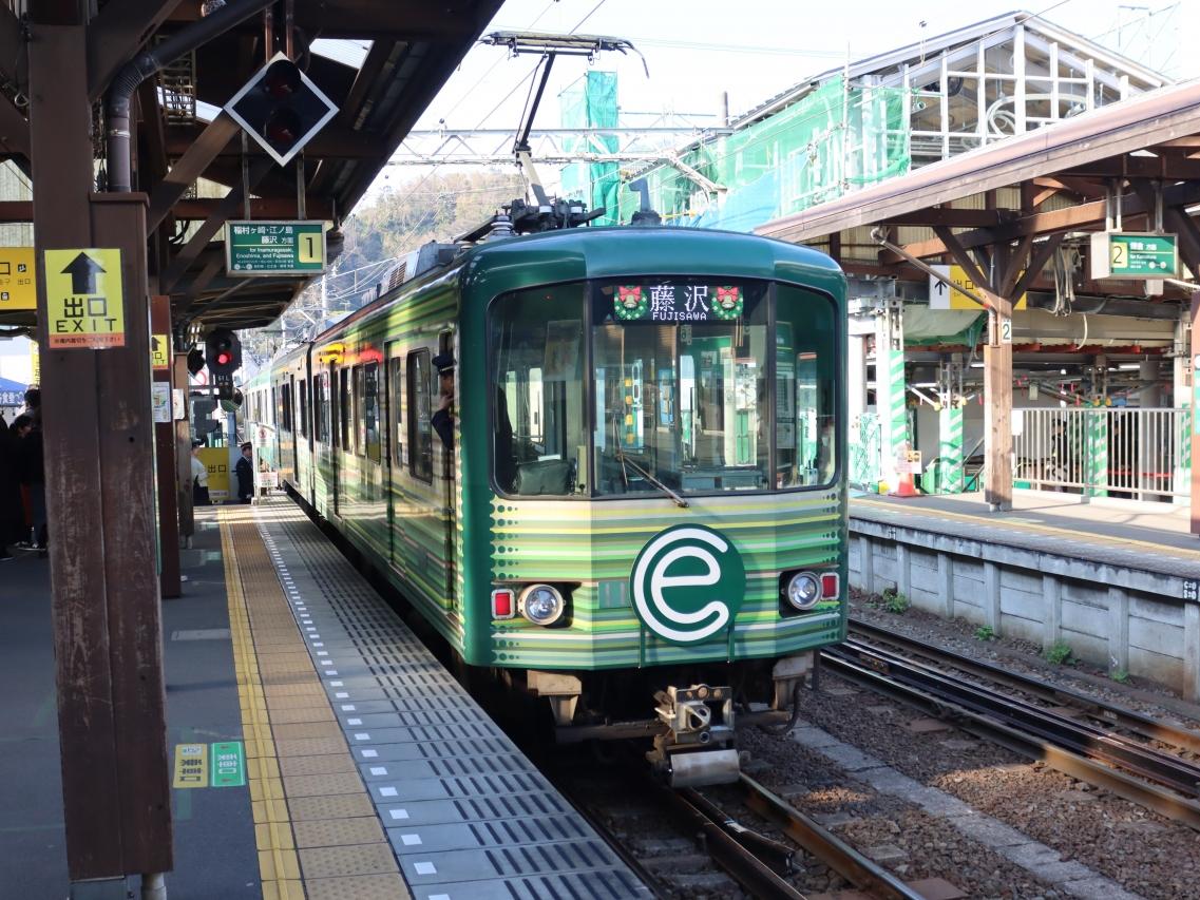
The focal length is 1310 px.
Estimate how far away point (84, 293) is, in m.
3.750
